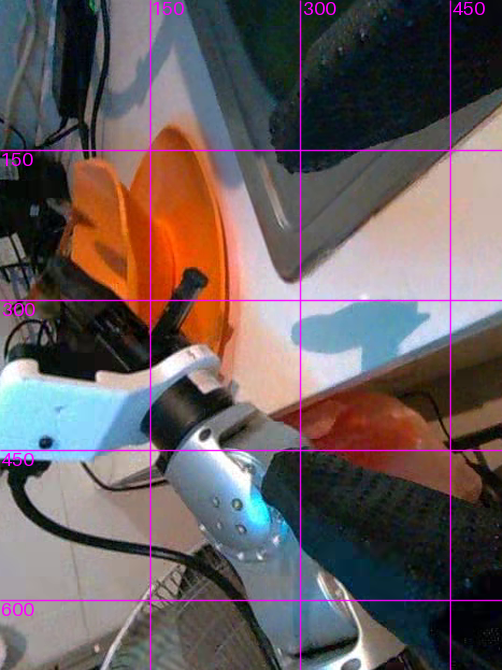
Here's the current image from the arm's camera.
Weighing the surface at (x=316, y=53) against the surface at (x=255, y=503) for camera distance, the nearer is the surface at (x=316, y=53).
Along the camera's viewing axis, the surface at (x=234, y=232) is 0.303 m out.
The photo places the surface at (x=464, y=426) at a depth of 0.897 m.
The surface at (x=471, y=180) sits 0.166 m from the camera.
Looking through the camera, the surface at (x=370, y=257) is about 0.210 m away.
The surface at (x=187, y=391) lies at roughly 0.212 m from the camera.
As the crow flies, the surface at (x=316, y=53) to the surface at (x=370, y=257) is 0.145 m.
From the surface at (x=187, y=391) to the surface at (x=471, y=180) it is 0.152 m.
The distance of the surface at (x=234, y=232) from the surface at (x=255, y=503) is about 0.187 m.
